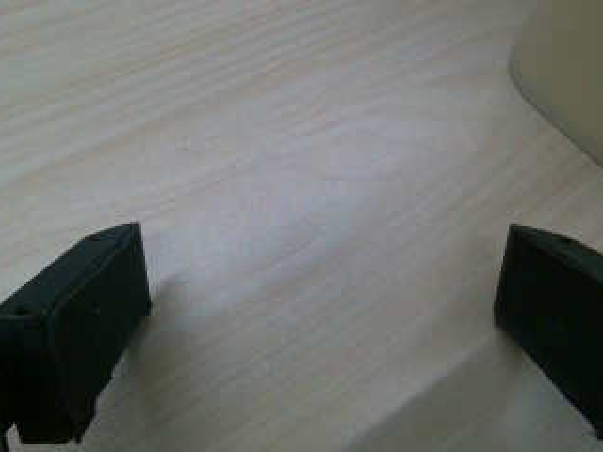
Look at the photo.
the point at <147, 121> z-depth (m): 0.163
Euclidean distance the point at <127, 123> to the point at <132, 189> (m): 0.032
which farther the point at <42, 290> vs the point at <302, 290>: point at <302, 290>
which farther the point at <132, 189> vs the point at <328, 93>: point at <328, 93>
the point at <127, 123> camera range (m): 0.162
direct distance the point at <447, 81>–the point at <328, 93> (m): 0.055
